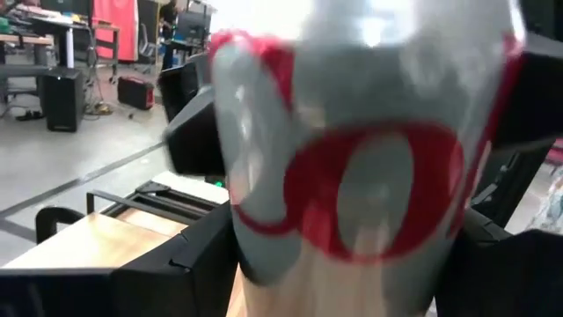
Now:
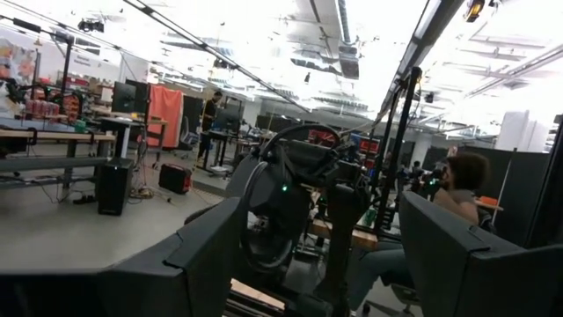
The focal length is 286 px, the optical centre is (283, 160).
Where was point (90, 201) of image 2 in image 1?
[36, 117]
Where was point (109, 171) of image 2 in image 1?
[52, 82]
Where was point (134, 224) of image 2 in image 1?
[92, 141]
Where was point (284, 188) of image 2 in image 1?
moved
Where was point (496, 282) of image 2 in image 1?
on the gripper
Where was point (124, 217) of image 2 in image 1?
[80, 134]
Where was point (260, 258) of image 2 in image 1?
moved
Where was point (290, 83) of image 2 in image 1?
out of view
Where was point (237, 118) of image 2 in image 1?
[201, 25]
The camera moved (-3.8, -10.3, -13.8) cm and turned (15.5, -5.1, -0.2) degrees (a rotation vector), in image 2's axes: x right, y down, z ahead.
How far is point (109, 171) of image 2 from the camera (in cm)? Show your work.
In image 1: (52, 82)
Lens distortion: small
Without the rotation = (52, 82) rotated by (-15.5, 5.1, 0.2) degrees = (98, 163)
Parallax in x = 98 - 109 = -11 px
Pixels from centre = 98 - 283 = -185 px
Depth = (focal length * move right - pixels from centre * move ahead) / parallax = (286 * (-3.8) - (-185) * (-13.8)) / (-11) = (-1086.8 - 2553) / (-11) = -3639.8 / (-11) = 330.9 cm
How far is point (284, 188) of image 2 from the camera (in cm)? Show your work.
In image 1: it moved, so can't triangulate
Depth ≈ 34.2 cm
